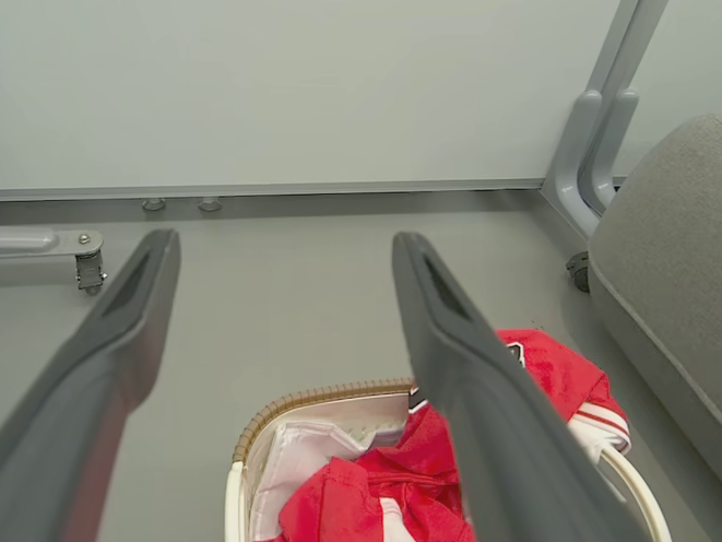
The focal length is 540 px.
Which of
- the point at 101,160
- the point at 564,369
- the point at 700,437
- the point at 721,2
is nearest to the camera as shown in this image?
the point at 564,369

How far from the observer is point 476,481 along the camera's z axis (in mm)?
80

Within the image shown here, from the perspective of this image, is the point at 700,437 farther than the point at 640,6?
No

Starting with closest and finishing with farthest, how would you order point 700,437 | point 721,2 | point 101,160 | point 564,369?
1. point 564,369
2. point 700,437
3. point 101,160
4. point 721,2

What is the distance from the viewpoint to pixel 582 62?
847 millimetres

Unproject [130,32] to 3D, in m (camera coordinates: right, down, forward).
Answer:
(-0.292, -0.308, 0.636)

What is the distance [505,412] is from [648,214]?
0.656 m

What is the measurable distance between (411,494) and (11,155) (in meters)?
0.684

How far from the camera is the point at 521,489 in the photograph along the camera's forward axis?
0.231ft

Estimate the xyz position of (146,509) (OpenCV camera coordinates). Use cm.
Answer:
(-21.5, 24.4, 51.7)

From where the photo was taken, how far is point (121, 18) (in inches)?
24.53

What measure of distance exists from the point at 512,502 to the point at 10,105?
0.798 metres

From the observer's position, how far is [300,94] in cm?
75.5

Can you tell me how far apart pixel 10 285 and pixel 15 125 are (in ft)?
0.752

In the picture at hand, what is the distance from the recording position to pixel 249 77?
28.29 inches

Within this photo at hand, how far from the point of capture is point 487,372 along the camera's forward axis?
0.084 metres

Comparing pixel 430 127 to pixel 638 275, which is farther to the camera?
pixel 430 127

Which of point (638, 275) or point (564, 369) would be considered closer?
point (564, 369)

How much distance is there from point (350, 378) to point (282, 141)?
1.196 feet

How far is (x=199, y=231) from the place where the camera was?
85.8 centimetres

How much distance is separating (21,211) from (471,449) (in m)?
0.917

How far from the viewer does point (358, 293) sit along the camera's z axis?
80.6 centimetres

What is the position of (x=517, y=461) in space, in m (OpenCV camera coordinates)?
(0.020, 0.025, 0.073)
